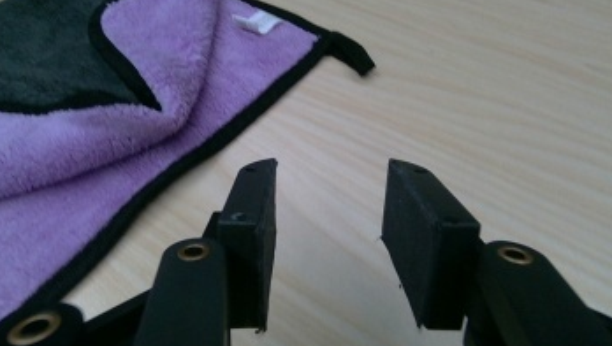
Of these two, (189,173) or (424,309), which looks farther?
(189,173)

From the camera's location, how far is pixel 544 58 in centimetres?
22.9

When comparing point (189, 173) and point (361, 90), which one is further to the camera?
point (361, 90)

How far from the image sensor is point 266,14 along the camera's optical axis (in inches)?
9.76

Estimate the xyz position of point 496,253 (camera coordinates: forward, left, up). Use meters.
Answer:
(0.071, -0.035, -0.015)

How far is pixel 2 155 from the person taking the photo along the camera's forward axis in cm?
16.2

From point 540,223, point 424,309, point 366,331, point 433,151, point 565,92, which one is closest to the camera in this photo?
point 424,309

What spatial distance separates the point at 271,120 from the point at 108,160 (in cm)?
8.1

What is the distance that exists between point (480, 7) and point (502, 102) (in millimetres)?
93

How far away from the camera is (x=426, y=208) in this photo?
0.259 ft

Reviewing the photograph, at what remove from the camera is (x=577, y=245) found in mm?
161

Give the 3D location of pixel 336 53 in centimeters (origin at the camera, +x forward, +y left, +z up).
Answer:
(22.9, -1.8, 7.2)

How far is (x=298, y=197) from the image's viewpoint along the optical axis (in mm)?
174

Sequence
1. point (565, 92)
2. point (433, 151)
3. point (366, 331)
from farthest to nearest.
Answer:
point (565, 92) → point (433, 151) → point (366, 331)

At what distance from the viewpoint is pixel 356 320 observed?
0.144 meters

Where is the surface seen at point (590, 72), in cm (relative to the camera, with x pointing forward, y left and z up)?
(22.1, -16.2, 5.8)

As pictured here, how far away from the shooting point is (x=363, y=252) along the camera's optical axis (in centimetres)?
15.9

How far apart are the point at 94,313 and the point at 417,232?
128 mm

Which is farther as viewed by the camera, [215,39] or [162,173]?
[215,39]

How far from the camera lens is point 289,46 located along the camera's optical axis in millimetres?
229

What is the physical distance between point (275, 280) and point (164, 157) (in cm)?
8.0

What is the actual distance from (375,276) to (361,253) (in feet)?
0.035

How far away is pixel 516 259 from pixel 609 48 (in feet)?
0.776
